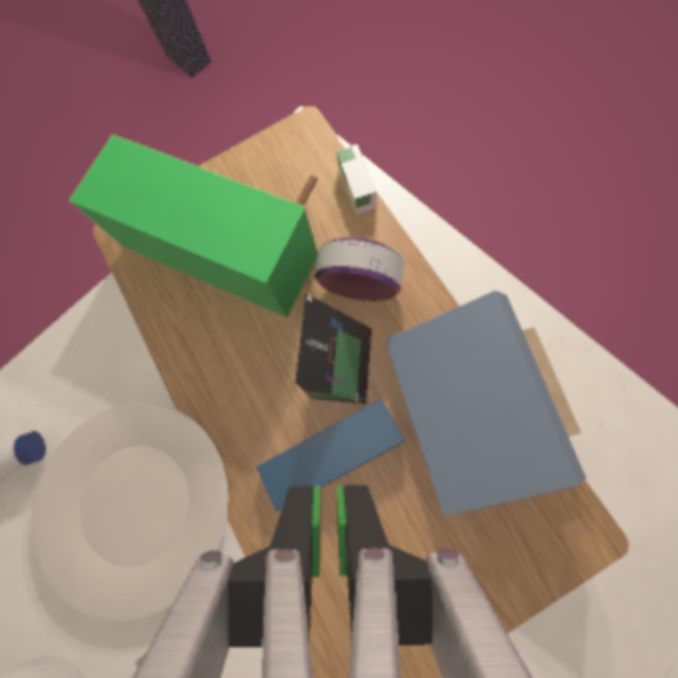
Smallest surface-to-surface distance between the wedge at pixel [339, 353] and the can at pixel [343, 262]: 3 cm
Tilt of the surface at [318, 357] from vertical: 28 degrees
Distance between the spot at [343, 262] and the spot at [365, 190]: 11 cm
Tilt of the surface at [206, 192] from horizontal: 0 degrees
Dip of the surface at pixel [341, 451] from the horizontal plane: 0 degrees
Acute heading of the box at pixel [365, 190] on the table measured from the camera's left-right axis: 72 degrees
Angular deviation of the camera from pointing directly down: 14 degrees
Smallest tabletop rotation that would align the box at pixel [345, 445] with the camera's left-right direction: 28 degrees
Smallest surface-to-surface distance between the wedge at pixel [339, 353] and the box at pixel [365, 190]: 13 cm
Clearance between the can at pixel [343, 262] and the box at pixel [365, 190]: 6 cm
